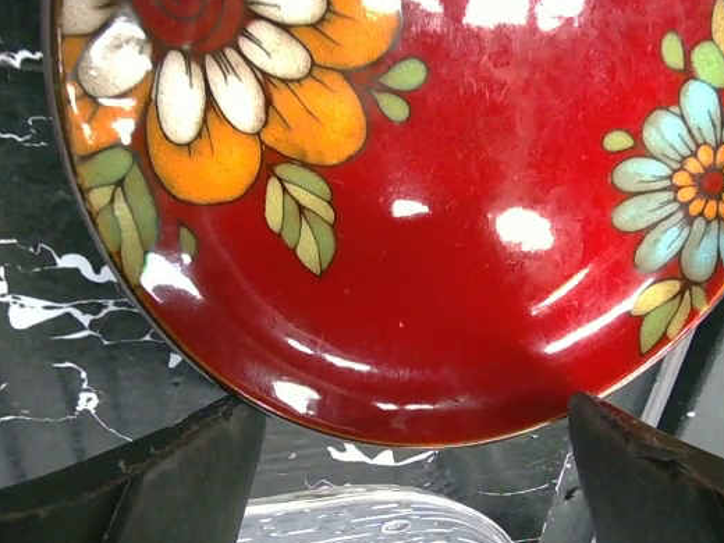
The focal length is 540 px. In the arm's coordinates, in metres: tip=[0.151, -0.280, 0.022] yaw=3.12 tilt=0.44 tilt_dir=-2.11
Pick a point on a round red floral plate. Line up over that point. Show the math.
Round red floral plate: at (416, 217)
Where the gripper would land: (416, 404)
Offset right in the picture: about 0.001 m
Offset up in the picture: about 0.050 m
Picture right, in the arm's axes = (cos(yaw), sin(yaw)) = (cos(3.12), sin(3.12)) = (-1.000, 0.022)
Picture up, in the arm's axes = (-sin(yaw), cos(yaw)) = (-0.022, -1.000)
Move = offset right * picture right + offset up * picture up = 0.001 * (-1.000, 0.022) + 0.050 * (-0.022, -1.000) = (-0.002, -0.050) m
Target = tip + move = (0.151, -0.280) + (-0.002, -0.050) = (0.149, -0.330) m
Length of the move = sqrt((-0.002)^2 + (-0.050)^2) = 0.050 m
Lined up before moving (within 0.02 m)? 0.050 >= 0.02, so no
